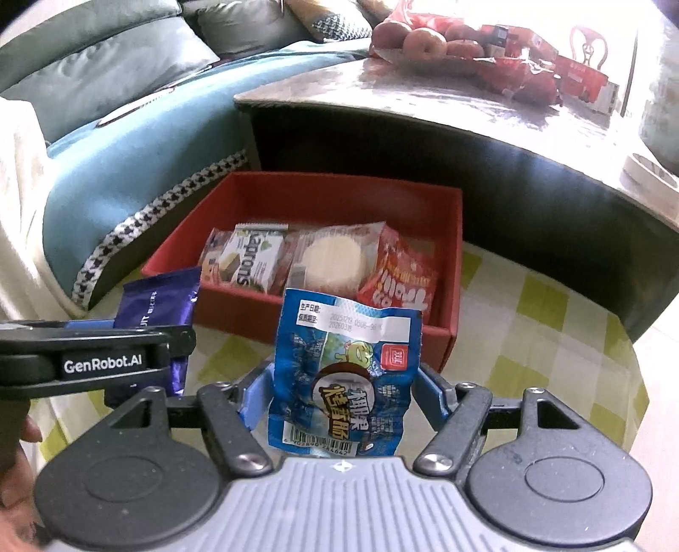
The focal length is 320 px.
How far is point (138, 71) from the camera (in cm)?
60.1
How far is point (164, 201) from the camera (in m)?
0.348
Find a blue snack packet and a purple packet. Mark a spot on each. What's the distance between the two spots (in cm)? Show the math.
Blue snack packet: at (347, 359), depth ≈ 12.3 cm
Purple packet: at (164, 299), depth ≈ 18.9 cm
Offset across the image ≈ 12.4 cm
Depth offset = 18.9 − 12.3 = 6.6 cm
Total distance = √(offset across the image² + depth offset²) = √(12.4² + 6.6²) = 14.0 cm
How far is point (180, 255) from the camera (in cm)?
30.5
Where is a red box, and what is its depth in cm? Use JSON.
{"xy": [423, 211], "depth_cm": 33.2}
